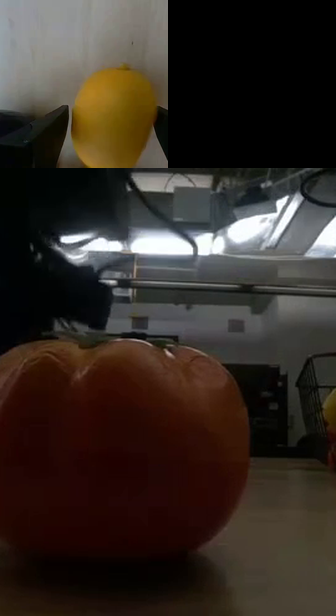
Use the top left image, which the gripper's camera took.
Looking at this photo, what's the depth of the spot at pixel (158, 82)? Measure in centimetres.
Seen from the camera, the spot at pixel (158, 82) lies at a depth of 12.1 cm.
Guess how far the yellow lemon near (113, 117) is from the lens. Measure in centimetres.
The yellow lemon near (113, 117) lies at roughly 8.5 cm from the camera.
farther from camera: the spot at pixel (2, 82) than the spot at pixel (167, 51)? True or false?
true
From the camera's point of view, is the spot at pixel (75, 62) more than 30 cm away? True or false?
false
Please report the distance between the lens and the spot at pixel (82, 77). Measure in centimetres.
The depth of the spot at pixel (82, 77) is 13.1 cm.
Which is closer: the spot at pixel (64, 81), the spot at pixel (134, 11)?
Of the spot at pixel (64, 81) and the spot at pixel (134, 11), the one in front from the camera's view is the spot at pixel (134, 11).
